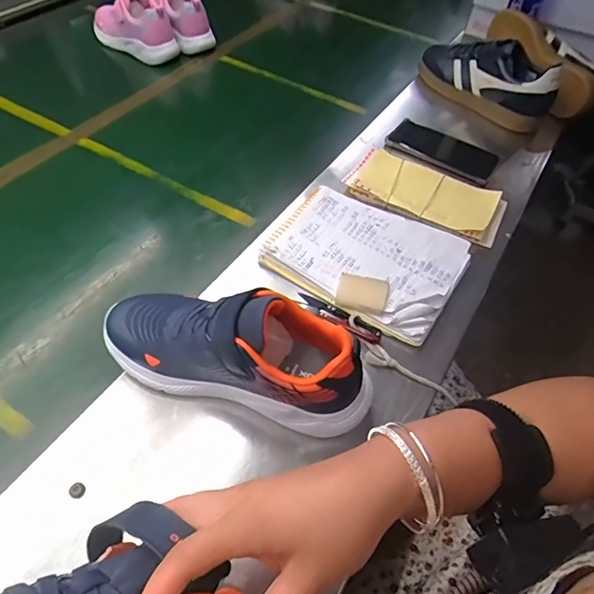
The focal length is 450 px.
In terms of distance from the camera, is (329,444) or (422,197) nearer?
(329,444)

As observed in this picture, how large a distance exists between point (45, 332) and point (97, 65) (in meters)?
0.985

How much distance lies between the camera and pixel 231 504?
0.235 meters

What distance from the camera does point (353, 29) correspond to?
3.290 feet

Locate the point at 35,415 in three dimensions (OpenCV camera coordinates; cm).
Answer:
(-25.1, 11.3, 43.1)

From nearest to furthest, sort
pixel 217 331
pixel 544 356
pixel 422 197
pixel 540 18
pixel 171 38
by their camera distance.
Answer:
pixel 217 331 < pixel 422 197 < pixel 540 18 < pixel 171 38 < pixel 544 356

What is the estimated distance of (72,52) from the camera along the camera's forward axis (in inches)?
44.83

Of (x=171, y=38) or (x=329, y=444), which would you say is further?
(x=171, y=38)

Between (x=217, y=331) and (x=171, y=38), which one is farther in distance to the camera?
(x=171, y=38)

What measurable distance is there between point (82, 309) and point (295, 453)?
0.294 metres

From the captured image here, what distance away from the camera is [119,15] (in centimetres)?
80.1

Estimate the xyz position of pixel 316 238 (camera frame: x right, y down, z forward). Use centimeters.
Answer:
(2.3, -7.2, 54.5)

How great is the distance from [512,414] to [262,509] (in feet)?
0.559

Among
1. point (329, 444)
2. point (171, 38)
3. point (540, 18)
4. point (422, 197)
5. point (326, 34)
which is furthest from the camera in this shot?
point (326, 34)

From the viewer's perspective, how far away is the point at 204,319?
37.7cm

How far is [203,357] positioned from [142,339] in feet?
0.235

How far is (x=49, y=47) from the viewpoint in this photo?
110.1cm

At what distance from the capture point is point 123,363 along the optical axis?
41.9 cm

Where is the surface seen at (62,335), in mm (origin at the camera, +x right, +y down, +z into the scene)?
(-256, 42, 488)

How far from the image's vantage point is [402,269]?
519mm

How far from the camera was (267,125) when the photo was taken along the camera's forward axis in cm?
85.5

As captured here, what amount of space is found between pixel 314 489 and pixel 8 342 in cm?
40.8

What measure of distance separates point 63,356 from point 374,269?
0.352m
